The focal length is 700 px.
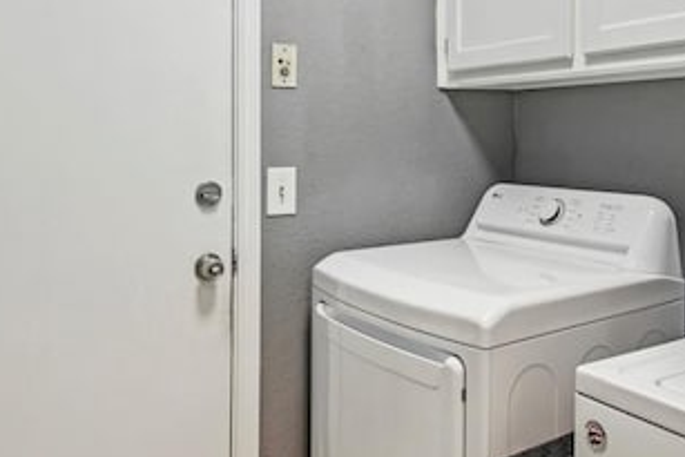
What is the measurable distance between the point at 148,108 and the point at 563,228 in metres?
1.09

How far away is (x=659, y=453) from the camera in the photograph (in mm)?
983

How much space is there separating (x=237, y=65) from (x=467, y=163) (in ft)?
2.61

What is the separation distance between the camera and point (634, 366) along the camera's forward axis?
43.9 inches

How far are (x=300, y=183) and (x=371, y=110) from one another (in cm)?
30

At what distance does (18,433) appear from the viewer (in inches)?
65.5

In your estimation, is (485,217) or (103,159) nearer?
(103,159)

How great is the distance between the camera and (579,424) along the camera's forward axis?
3.69 ft

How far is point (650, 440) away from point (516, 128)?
1.40 m

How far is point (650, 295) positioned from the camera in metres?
1.54

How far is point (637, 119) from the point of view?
178 centimetres

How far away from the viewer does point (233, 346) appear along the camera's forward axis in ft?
6.12

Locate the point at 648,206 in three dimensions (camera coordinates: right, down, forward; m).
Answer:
(0.76, -0.05, 1.63)

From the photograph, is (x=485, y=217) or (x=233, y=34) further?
(x=485, y=217)

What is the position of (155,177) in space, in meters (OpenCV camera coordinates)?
(-0.43, -0.13, 1.71)

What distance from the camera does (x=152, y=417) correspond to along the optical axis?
1792mm

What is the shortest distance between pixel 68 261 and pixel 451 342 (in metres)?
0.87

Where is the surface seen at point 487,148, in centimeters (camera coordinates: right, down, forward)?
(47, -26, 221)

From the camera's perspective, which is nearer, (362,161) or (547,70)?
(547,70)

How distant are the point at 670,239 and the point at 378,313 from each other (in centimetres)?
74

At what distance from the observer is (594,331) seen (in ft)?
4.75
